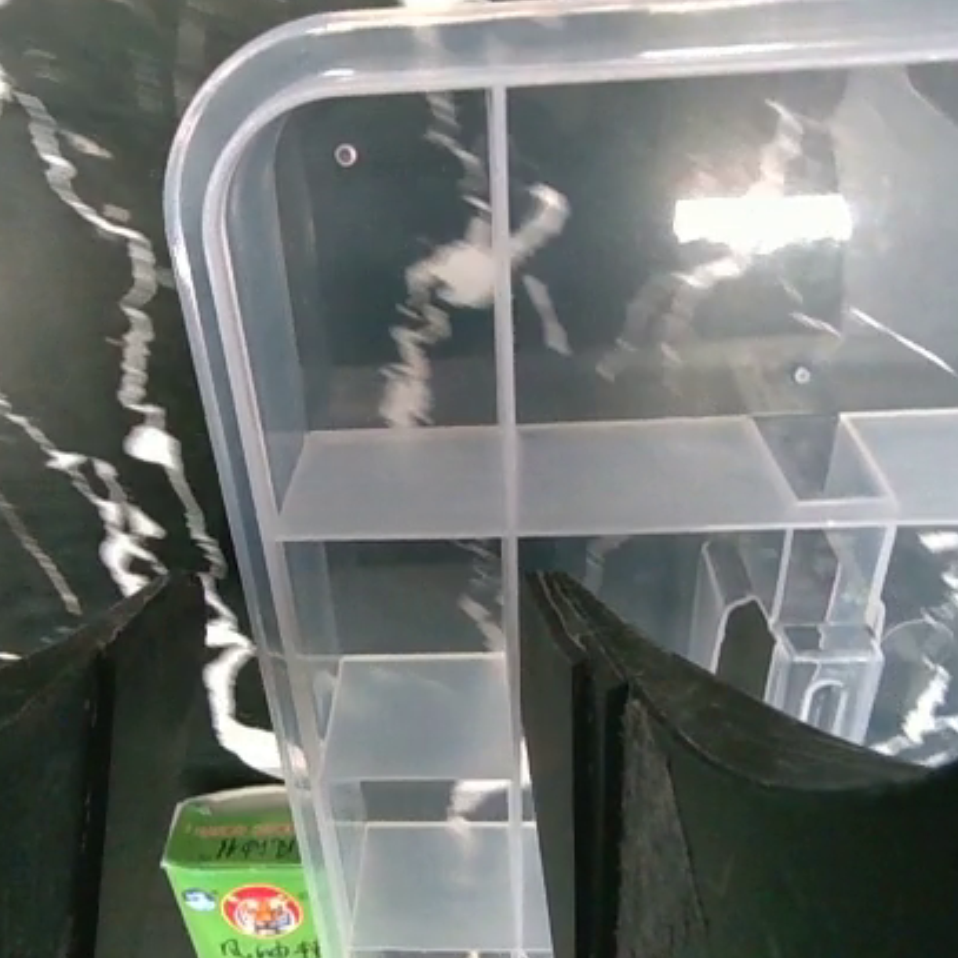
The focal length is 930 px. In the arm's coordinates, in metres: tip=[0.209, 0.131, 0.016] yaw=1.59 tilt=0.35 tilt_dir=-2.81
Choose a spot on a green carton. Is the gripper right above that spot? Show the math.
Green carton: at (255, 933)
Spot straight below the gripper: (363, 564)
Offset right in the picture ≈ -0.021 m
Offset up in the picture ≈ -0.085 m
Picture right, in the arm's axes = (cos(yaw), sin(yaw)) = (cos(1.59), sin(1.59)) = (-0.019, 1.000)
Picture up, in the arm's axes = (-sin(yaw), cos(yaw)) = (-1.000, -0.019)
Move = offset right × picture right + offset up × picture up = -0.021 × (-0.019, 1.000) + (-0.085) × (-1.000, -0.019) = (0.085, -0.019) m
Goal = tip + move = (0.209, 0.131) + (0.085, -0.019) = (0.294, 0.112) m
Length of the move = √(0.085² + (-0.019)²) = 0.087 m
Lined up (within 0.02 m)? 0.087 ≥ 0.02, so no
